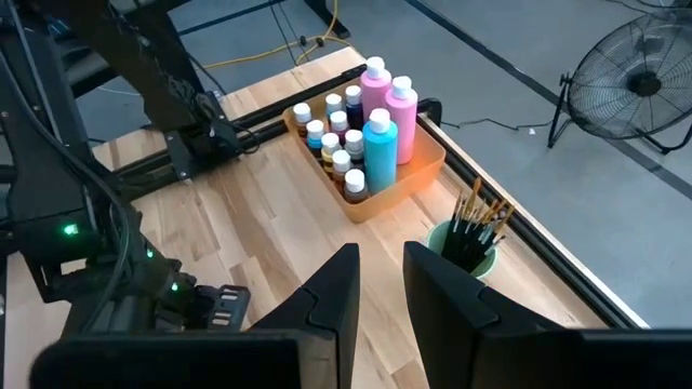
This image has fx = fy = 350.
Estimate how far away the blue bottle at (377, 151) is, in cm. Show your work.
Actual size ≈ 4.6 cm
Edge pixels: (364, 151), (396, 151)
Size in pixels = 396 - 364 = 32 px
Distance from the camera = focal length × actual size / size in pixels = 350 × 4.6 / 32 = 50.3 cm
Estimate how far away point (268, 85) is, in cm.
79.0
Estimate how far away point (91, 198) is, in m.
0.289
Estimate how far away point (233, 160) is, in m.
0.667
